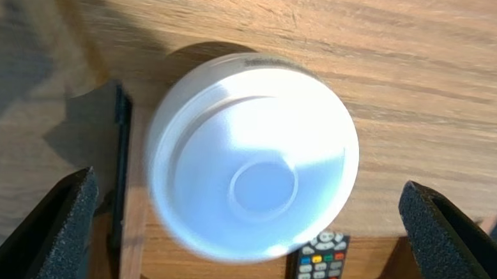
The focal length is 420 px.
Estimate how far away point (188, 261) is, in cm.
37.0
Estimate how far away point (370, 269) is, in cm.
41.3
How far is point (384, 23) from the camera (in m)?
0.220
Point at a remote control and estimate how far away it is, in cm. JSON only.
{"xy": [317, 259], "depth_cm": 36.9}
